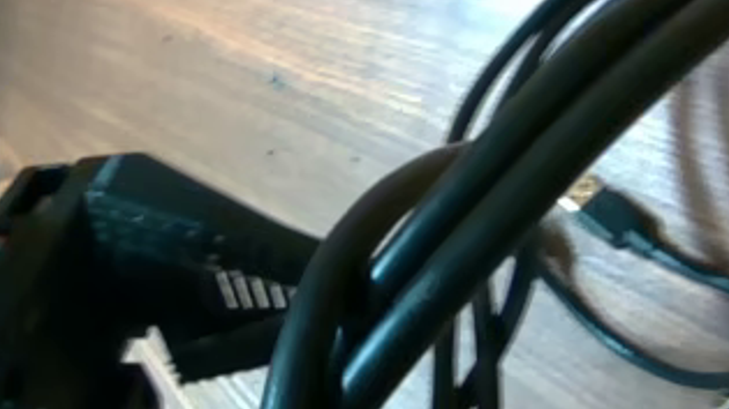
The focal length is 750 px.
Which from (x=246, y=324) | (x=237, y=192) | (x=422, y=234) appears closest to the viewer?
(x=422, y=234)

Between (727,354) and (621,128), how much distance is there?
7.76 inches

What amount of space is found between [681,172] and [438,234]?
0.686 feet

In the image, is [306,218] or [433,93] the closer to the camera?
[433,93]

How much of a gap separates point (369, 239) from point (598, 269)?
215mm

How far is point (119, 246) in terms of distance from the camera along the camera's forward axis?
0.553 feet

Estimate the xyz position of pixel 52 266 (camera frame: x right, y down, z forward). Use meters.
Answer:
(-0.067, 0.013, 0.153)

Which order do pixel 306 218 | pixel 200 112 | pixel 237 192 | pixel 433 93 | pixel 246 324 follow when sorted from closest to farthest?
pixel 246 324 → pixel 433 93 → pixel 306 218 → pixel 237 192 → pixel 200 112

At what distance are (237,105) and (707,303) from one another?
0.278 metres

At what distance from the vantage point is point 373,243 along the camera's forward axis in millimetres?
76

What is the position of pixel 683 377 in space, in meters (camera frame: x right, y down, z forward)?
(0.100, 0.056, 0.249)

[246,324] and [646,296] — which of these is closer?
[246,324]

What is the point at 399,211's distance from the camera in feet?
0.255

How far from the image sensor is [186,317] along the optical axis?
0.602 feet

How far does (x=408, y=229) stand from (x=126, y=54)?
516 mm

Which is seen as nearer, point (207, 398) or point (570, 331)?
point (570, 331)

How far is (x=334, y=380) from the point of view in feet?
0.235

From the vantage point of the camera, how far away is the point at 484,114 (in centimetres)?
31.2

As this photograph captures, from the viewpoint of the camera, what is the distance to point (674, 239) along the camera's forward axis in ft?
0.844

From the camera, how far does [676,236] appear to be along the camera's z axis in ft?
0.842

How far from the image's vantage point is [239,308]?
0.183 metres

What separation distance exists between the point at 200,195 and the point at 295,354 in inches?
4.14

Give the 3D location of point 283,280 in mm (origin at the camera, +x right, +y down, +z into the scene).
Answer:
(-18, 17, 165)
